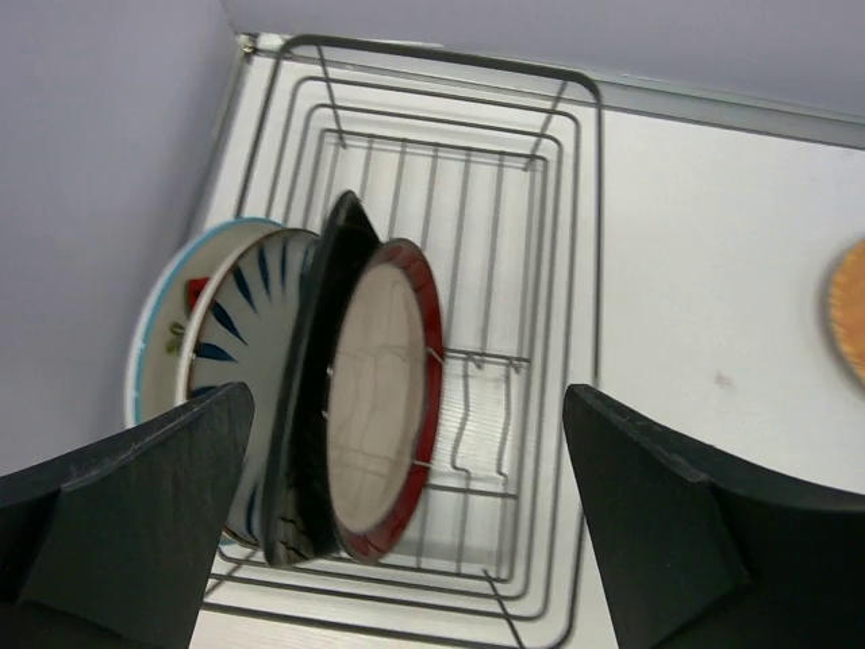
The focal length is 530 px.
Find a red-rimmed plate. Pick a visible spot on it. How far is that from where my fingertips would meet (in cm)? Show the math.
Where the fingertips would meet: pixel (407, 393), depth ~ 14.9 cm
Red-rimmed plate: pixel (385, 365), depth ~ 35.3 cm
Forward = object depth - fingertip depth = 35.3 - 14.9 = 20.4 cm
Right of the fingertips ~ -2.2 cm
Down from the fingertips ~ 0.5 cm
Distance = sqrt(forward**2 + right**2 + down**2) = sqrt(20.4**2 + (-2.2)**2 + 0.5**2) = 20.5 cm
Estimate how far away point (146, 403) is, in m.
0.25
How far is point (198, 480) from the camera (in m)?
0.12
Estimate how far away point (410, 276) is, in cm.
37.1
